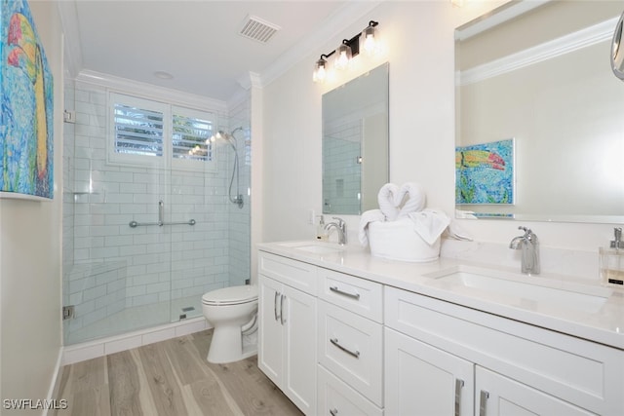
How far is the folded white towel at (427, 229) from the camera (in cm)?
123.1
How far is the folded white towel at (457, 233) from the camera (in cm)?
130.9
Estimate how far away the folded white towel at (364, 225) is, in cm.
147.3
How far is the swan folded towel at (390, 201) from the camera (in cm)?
147.9
